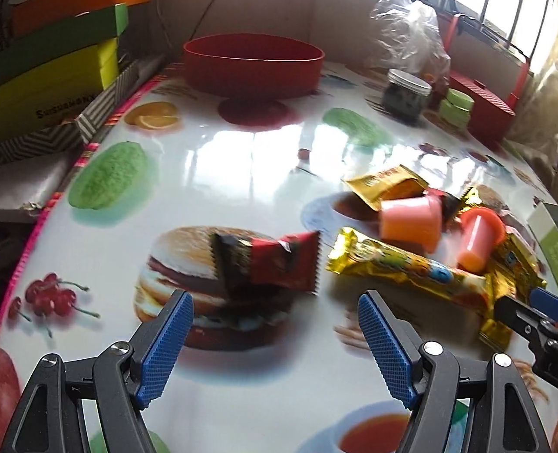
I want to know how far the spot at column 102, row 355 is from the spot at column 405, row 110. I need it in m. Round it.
0.43 metres.
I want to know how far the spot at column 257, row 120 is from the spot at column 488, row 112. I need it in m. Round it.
0.46 metres.
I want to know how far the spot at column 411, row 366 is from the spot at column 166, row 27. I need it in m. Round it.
0.66 metres.
